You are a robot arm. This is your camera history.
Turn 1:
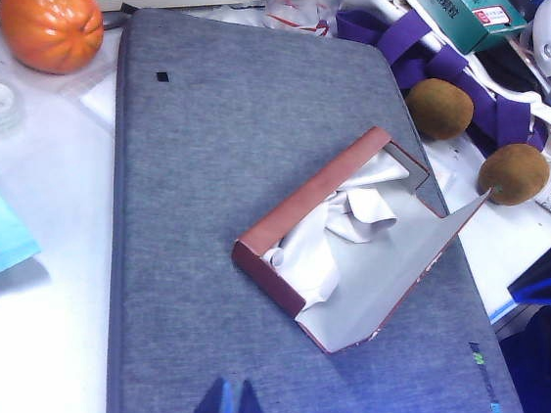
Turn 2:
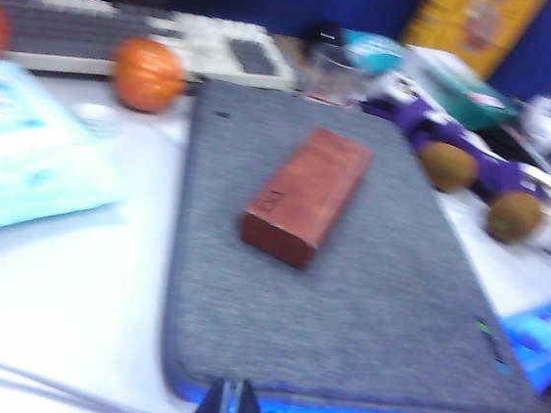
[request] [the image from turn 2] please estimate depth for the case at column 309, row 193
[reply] approx. 14.9 inches
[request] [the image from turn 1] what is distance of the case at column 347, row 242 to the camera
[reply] approx. 13.3 inches
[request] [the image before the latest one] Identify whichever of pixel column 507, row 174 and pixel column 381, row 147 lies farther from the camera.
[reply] pixel column 507, row 174
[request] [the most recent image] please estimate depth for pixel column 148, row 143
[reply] approx. 18.5 inches
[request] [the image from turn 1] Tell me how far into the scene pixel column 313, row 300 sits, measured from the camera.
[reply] approx. 11.8 inches
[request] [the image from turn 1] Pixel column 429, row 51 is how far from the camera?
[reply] approx. 19.5 inches
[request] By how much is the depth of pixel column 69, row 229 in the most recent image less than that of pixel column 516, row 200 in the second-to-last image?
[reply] 4.0 inches
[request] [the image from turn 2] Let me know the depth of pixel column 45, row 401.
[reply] approx. 9.6 inches
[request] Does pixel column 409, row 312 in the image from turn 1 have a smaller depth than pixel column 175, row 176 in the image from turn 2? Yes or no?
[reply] yes
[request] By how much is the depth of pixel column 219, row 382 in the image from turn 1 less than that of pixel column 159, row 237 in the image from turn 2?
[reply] 4.1 inches
